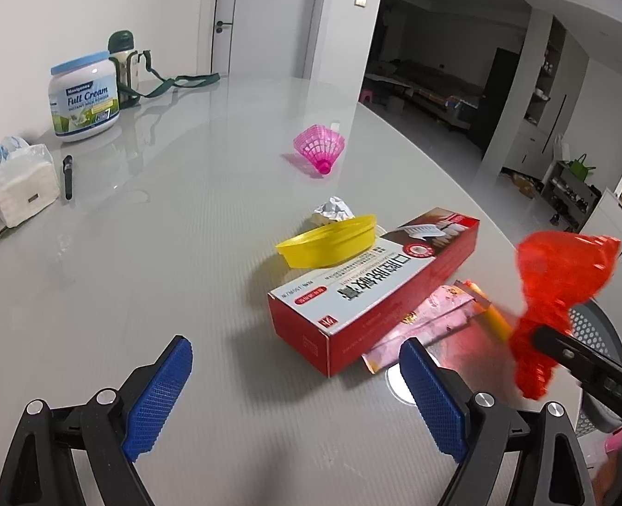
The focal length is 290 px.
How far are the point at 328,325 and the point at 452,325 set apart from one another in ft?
0.41

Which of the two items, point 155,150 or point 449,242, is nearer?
point 449,242

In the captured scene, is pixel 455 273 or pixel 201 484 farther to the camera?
pixel 455 273

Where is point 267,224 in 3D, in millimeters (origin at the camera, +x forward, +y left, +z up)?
(266, 41, 27)

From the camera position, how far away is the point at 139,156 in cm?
33.5

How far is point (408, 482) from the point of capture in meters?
0.12

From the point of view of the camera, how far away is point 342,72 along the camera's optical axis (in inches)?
75.67

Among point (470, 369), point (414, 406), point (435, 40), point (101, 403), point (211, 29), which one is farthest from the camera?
point (435, 40)

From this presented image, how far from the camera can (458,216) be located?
25.7cm

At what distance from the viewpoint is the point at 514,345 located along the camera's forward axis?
171 mm

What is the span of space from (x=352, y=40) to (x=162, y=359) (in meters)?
2.37

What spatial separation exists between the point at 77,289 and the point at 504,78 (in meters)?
4.77

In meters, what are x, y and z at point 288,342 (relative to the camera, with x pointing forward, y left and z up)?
(0.170, 0.014, -0.056)

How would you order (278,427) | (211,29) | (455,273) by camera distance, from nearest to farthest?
(278,427)
(455,273)
(211,29)

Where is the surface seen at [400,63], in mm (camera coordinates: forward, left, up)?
(5522, -2213, 4589)

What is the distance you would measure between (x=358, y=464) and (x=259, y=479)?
0.188 ft

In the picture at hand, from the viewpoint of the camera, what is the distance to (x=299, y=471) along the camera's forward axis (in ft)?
0.41

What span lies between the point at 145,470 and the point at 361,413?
135mm

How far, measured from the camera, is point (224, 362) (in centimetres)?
16.4

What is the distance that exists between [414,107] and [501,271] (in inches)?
210.09

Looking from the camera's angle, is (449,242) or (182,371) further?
(449,242)

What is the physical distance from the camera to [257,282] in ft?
0.71

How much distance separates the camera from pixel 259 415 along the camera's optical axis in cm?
14.4
